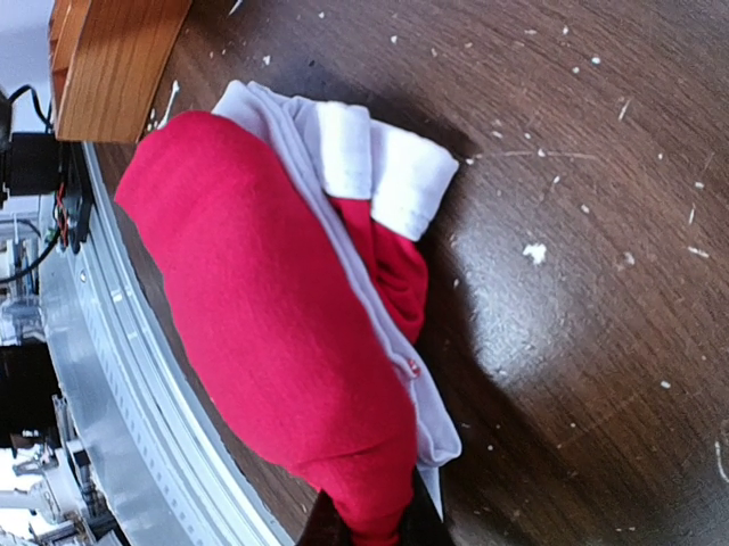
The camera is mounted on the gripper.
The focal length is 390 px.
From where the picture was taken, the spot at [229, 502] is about 16.7 centimetres away.
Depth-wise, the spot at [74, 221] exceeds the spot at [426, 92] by 16.5 centimetres.
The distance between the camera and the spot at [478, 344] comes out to 8.4 centimetres.
